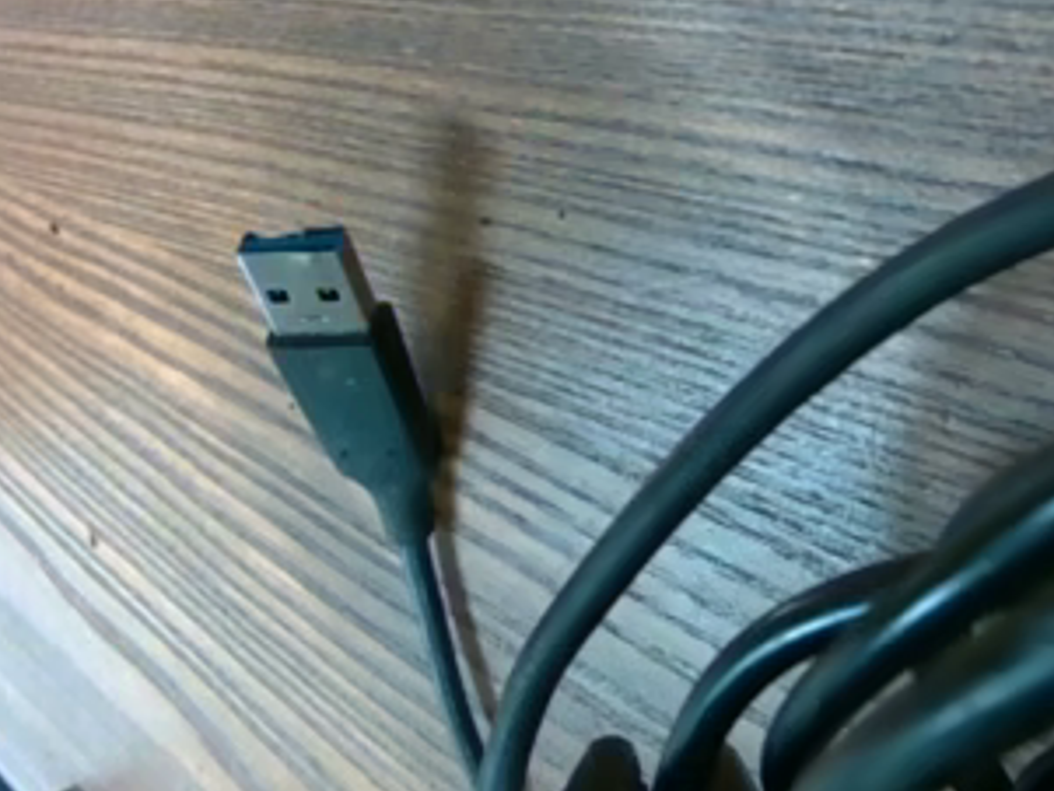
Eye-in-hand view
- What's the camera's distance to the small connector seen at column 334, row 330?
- Looks like 13 centimeters.
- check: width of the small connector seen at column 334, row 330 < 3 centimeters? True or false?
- True.
